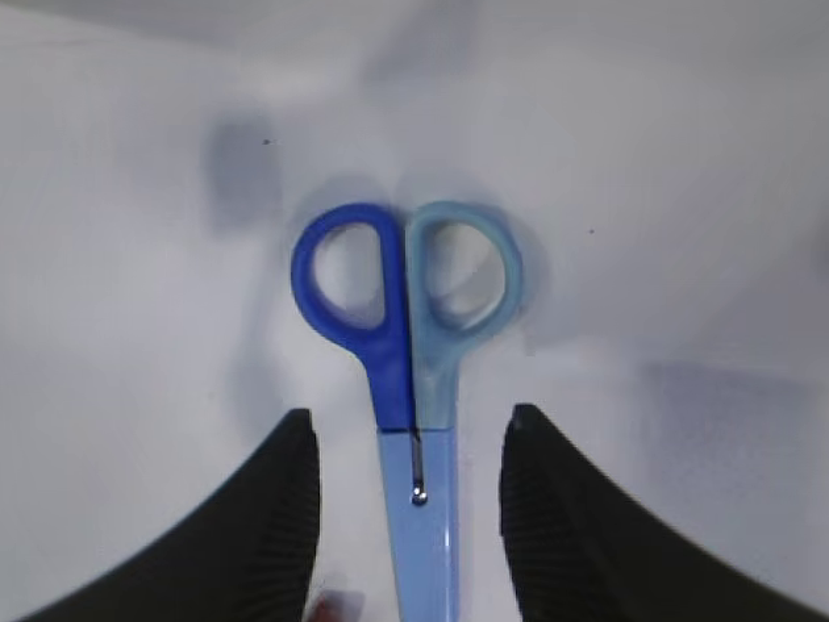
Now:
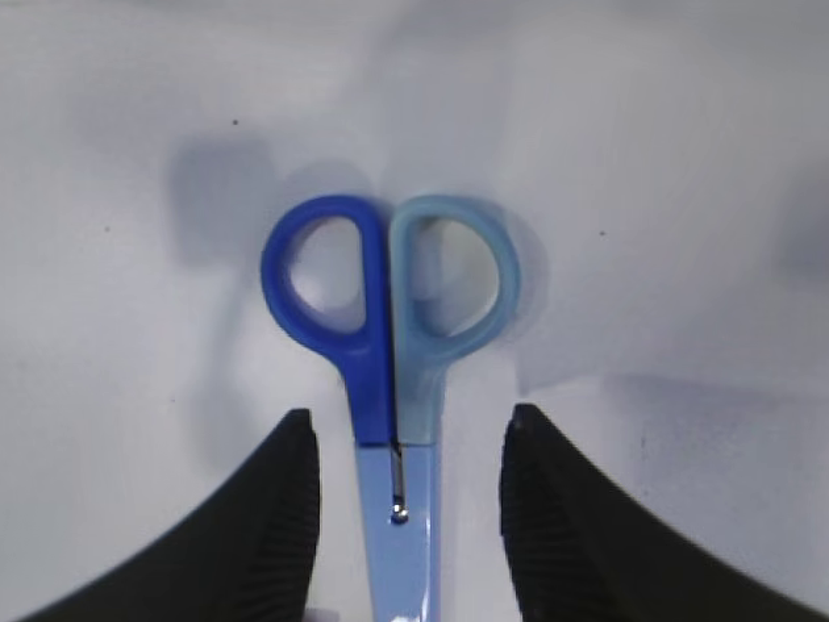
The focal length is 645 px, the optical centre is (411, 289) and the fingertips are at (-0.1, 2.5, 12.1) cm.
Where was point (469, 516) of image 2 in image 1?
[484, 498]
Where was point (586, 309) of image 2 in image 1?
[586, 302]
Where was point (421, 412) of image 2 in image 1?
[438, 399]
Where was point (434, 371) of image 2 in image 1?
[449, 362]
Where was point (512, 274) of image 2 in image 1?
[517, 273]
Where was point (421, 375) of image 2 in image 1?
[436, 365]
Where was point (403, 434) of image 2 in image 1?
[421, 420]
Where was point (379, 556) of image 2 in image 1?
[401, 537]
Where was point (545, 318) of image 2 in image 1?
[549, 308]
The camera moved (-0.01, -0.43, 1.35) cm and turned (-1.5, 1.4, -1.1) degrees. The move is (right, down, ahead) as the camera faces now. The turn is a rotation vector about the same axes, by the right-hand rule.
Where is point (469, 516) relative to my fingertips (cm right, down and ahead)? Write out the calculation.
Same point in image 1: (484, 498)
Lens distortion: small
Without the rotation = (484, 498) rotated by (1.5, -1.4, 1.1) degrees = (464, 480)
Disparity in y = 480 - 516 = -36 px
Pixels from centre = 480 - 289 = 191 px
Depth = (focal length * move down - pixels from centre * move ahead) / disparity = (645 * (-0.43) - 191 * 1.35) / (-36) = (-277.35 - 257.85) / (-36) = -535.2 / (-36) = 14.9 cm
Right of the camera = (x - centre x) * depth / focal length = (469 - 411) * 14.9 / 645 = 1.3 cm
Down from the camera = (y - centre y) * depth / focal length = (516 - 289) * 14.9 / 645 = 5.2 cm
From the fingertips = (right, down, depth) - fingertips = (1.3, 5.2, 14.9) - (-0.1, 2.5, 12.1) = (1.4, 2.7, 2.8) cm
Would the fingertips close on that exact spot? no
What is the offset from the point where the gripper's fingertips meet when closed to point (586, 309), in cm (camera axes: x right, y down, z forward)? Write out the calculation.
Same point in image 1: (586, 302)
Lens distortion: small
Without the rotation = (586, 302) rotated by (1.5, -1.4, 1.1) degrees = (569, 288)
Disparity in y = 288 - 309 = -21 px
Pixels from centre = 288 - 289 = -1 px
Depth = (focal length * move down - pixels from centre * move ahead) / disparity = (645 * (-0.43) - (-1) * 1.35) / (-21) = (-277.35 - (-1.35)) / (-21) = -276 / (-21) = 13.1 cm
Right of the camera = (x - centre x) * depth / focal length = (586 - 411) * 13.1 / 645 = 3.6 cm
Down from the camera = (y - centre y) * depth / focal length = (309 - 289) * 13.1 / 645 = 0.4 cm
From the fingertips = (right, down, depth) - fingertips = (3.6, 0.4, 13.1) - (-0.1, 2.5, 12.1) = (3.7, -2.1, 1.0) cm
Would the fingertips close on that exact spot? no
